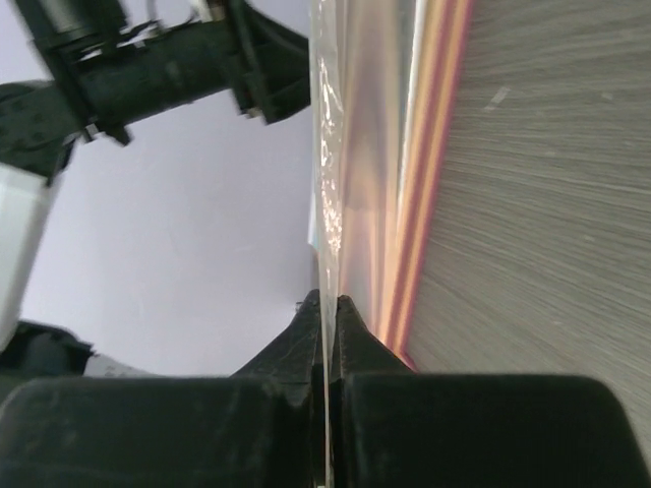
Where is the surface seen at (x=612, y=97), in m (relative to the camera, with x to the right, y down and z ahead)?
(0.138, -0.070, 0.205)

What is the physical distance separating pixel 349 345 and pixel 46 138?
34.6 centimetres

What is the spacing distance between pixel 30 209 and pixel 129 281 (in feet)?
1.383

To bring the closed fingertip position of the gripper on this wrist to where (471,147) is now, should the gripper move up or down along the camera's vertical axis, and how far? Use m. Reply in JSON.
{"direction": "up", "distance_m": 0.089}

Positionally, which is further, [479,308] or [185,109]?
[185,109]

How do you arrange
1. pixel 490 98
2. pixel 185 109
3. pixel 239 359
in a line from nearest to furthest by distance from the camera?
pixel 490 98, pixel 185 109, pixel 239 359

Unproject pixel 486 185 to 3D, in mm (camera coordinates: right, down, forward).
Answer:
(111, -40, 299)

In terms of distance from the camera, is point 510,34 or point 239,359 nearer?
point 510,34

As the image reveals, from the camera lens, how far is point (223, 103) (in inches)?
27.98

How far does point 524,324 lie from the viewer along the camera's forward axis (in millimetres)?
268

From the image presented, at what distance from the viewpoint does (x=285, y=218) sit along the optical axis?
80.2 centimetres

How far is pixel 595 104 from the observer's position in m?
0.214

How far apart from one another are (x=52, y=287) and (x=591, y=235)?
2.531 ft

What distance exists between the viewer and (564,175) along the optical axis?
23.5cm

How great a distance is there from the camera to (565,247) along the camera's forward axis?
23.6cm

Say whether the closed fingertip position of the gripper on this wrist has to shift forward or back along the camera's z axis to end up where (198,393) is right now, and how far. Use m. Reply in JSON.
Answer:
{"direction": "back", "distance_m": 0.116}

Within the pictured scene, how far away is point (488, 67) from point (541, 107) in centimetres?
6.0

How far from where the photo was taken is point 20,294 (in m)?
0.386

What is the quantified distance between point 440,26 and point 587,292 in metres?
0.211

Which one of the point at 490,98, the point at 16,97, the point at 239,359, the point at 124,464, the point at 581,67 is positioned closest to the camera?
the point at 124,464

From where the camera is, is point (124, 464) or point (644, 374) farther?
point (644, 374)

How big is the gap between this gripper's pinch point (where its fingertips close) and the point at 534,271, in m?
0.166

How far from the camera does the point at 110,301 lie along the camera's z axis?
758 millimetres

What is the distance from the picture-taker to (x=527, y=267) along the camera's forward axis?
0.265 m

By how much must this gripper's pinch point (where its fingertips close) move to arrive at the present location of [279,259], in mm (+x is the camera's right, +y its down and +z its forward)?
(-87, 10, 676)

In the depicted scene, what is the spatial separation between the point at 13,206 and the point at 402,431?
41.1 centimetres

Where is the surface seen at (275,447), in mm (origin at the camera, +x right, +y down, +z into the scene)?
(-4, 16, 35)
